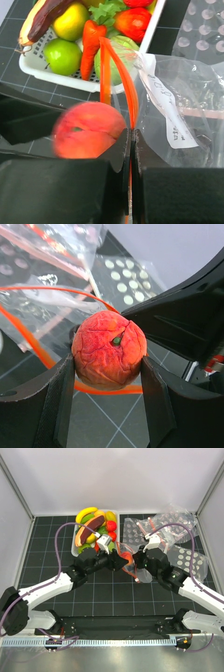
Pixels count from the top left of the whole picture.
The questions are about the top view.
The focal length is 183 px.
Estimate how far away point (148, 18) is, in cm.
32.7
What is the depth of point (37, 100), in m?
0.162
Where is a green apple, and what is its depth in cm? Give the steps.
Location: (62, 56)
Opposite edges: (43, 52), (79, 61)
Apparent span = √((79 − 43)² + (61 − 52)²) = 37 px
True span ≈ 7.4 cm
Distance = focal length × true span / apparent span = 183 × 7.4 / 37 = 36.6 cm
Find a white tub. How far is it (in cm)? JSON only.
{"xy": [59, 79], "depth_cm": 32.9}
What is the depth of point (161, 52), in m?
0.406
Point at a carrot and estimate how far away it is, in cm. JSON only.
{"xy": [89, 46], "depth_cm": 34.2}
